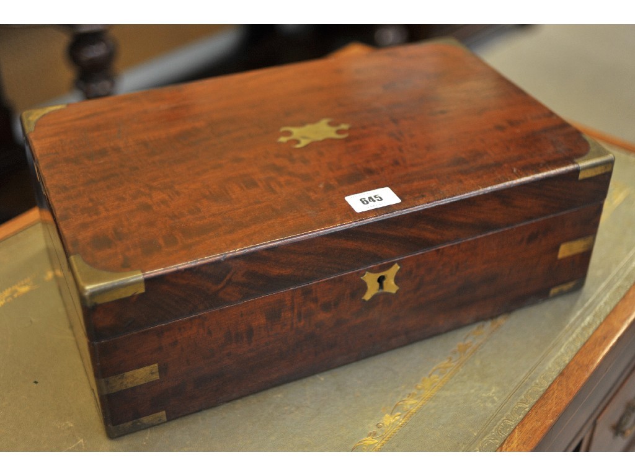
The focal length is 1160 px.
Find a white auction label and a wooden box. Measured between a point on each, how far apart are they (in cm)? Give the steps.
White auction label: pixel (372, 199), depth ≈ 78.0 cm
Wooden box: pixel (302, 220), depth ≈ 76.1 cm
Difference in the image plane ≈ 4.9 cm
Depth difference = 78.0 - 76.1 = 1.9 cm
Distance = √(difference in the image plane² + depth difference²) = √(4.9² + 1.9²) = 5.3 cm
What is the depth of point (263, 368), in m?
0.796
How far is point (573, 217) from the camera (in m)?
0.842
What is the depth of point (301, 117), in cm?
86.9
